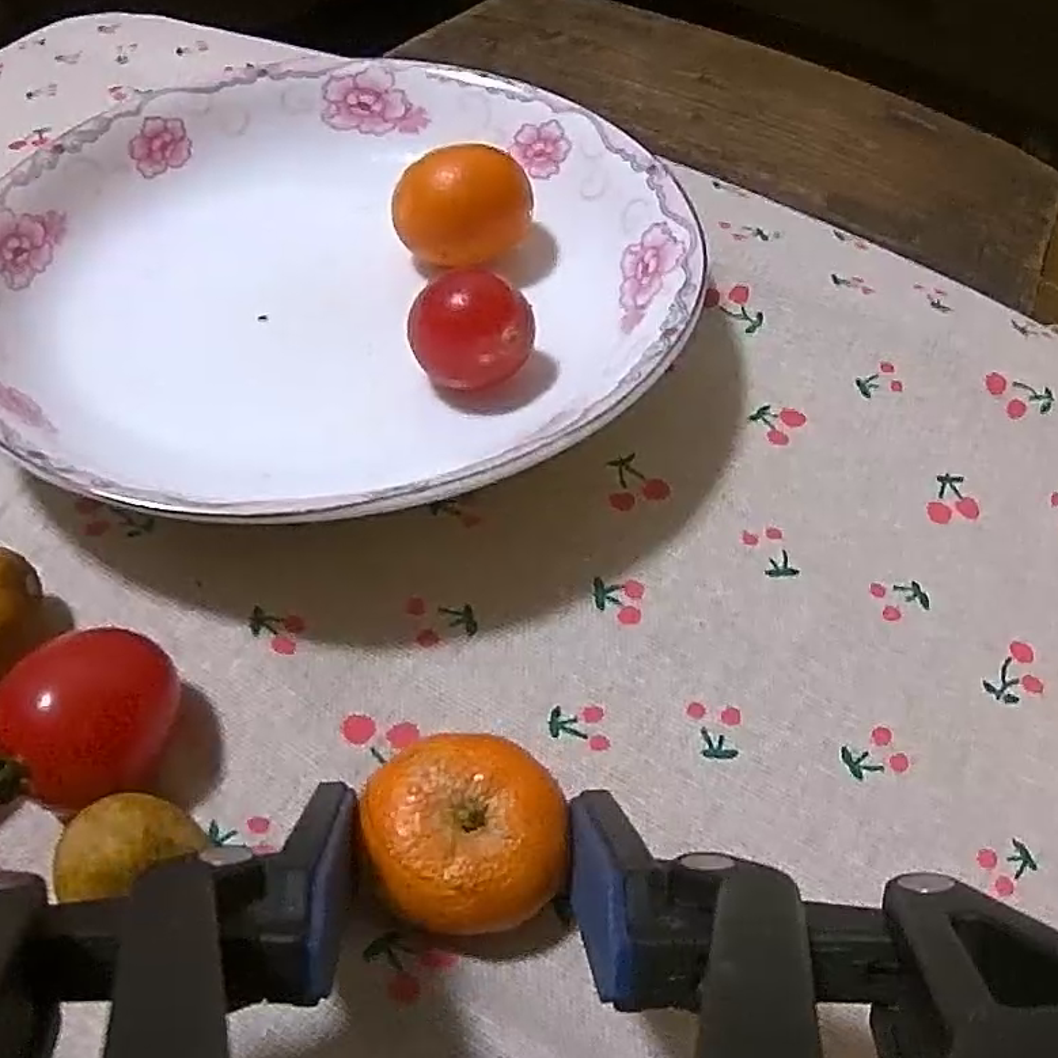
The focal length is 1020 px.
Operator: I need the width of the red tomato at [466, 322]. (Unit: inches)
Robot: 1.1 inches
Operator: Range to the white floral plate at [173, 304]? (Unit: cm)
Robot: 24.8 centimetres
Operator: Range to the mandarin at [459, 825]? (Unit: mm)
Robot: 136 millimetres
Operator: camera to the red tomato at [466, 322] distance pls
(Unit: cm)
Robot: 21.1 centimetres
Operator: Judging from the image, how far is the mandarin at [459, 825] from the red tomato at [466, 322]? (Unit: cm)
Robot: 11.5 centimetres
